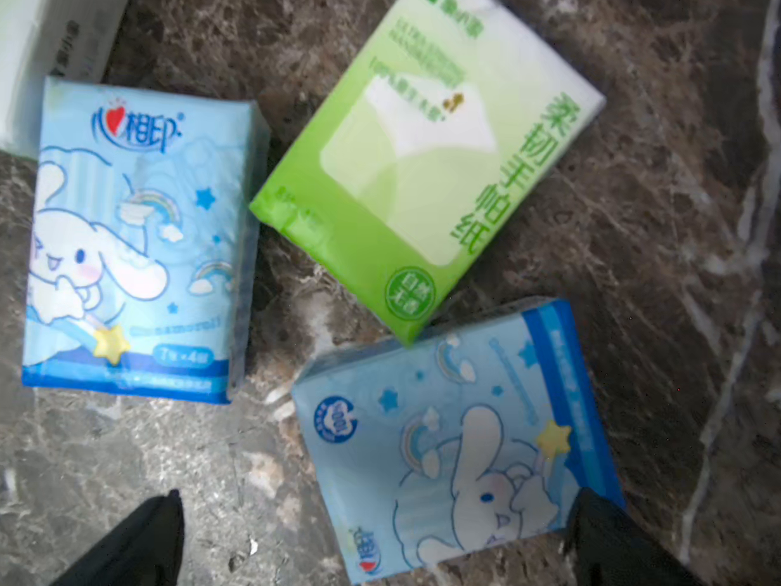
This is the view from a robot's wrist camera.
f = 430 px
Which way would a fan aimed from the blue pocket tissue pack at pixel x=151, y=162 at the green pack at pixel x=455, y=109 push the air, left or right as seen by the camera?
right
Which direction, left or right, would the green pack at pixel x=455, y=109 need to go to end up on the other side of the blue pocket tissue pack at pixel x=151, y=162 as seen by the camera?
left
